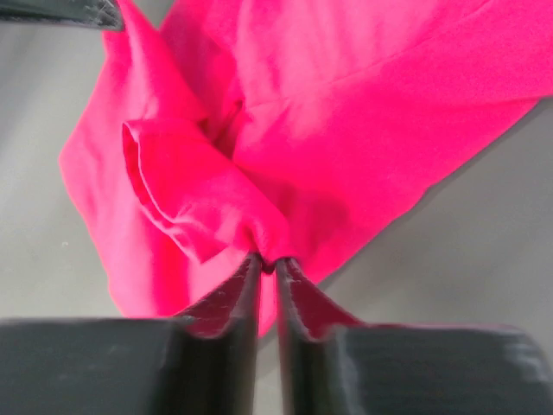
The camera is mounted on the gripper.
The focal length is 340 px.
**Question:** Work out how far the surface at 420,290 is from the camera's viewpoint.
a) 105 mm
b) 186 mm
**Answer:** b) 186 mm

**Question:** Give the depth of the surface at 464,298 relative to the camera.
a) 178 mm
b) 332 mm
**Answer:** a) 178 mm

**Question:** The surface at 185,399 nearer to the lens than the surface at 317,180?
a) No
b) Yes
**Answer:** b) Yes

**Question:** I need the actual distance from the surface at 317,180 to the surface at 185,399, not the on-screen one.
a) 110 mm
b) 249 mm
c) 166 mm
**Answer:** c) 166 mm

